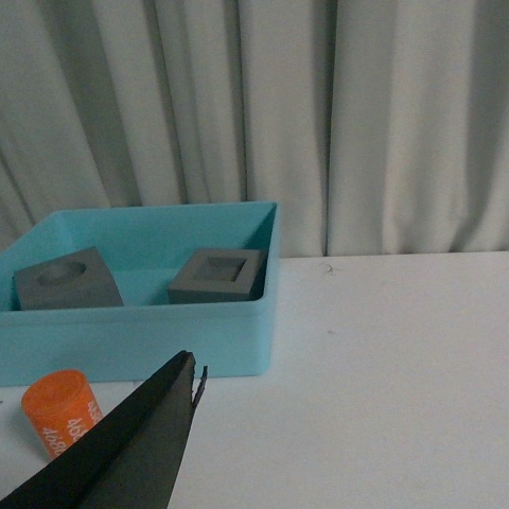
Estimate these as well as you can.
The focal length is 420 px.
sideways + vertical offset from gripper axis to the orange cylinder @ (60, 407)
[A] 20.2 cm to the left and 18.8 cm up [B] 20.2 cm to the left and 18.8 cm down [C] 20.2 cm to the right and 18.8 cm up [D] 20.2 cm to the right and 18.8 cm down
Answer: [B] 20.2 cm to the left and 18.8 cm down
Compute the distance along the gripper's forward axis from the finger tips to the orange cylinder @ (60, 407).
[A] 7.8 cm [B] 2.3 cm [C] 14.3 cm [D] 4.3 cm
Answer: [C] 14.3 cm
